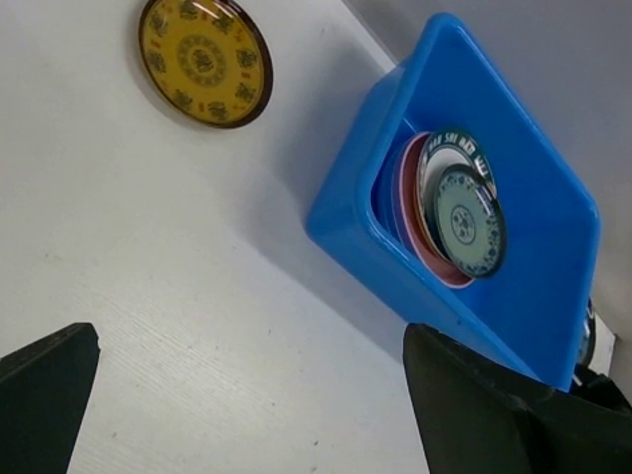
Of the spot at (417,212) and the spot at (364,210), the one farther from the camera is the spot at (417,212).
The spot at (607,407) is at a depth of seventy-five centimetres.
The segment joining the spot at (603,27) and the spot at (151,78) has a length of fifty centimetres.
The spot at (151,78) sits forty-eight centimetres from the camera.
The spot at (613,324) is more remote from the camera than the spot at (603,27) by forty-one centimetres.
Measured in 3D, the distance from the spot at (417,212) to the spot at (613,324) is sixty-four centimetres.
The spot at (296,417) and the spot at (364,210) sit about twenty-three centimetres from each other.
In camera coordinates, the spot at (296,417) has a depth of fifty-three centimetres.
